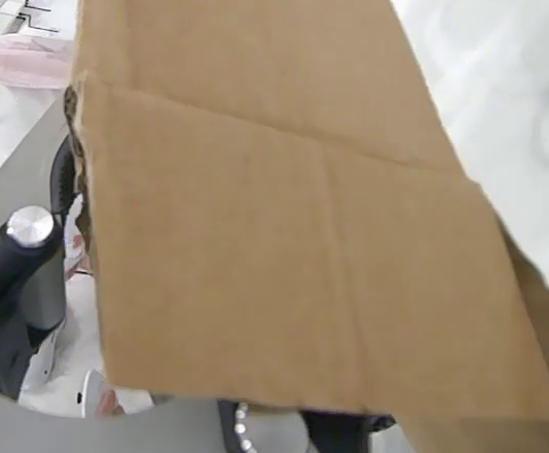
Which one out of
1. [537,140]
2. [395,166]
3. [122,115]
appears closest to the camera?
[122,115]

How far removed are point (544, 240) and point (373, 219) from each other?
30.1 centimetres

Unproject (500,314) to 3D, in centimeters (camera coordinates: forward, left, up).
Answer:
(9.4, -3.4, -1.3)

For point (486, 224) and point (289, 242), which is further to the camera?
point (486, 224)

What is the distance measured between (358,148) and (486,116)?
336 mm

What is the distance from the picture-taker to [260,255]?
0.236 feet

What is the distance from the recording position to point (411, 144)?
9.8cm

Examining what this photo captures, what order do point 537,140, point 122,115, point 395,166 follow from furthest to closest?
point 537,140 > point 395,166 > point 122,115

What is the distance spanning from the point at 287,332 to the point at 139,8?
5.4 cm

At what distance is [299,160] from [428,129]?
0.034 meters

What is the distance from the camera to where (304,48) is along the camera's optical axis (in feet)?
0.307

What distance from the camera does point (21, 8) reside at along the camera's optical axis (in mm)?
5570

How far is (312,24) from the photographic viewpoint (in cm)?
9.8

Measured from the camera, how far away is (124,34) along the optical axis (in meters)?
0.072

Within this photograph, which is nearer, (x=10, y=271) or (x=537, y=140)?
(x=10, y=271)

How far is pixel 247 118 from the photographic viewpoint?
0.259 ft

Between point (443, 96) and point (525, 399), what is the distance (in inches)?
14.72

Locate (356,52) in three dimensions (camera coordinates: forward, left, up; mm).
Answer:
(102, -17, 34)

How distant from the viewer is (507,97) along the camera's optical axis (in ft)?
1.220

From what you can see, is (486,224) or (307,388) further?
(486,224)

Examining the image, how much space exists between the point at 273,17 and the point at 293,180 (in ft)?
0.116

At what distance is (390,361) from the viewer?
79 mm

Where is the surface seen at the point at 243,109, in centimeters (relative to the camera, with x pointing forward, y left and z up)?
(7.9, 0.5, 1.8)
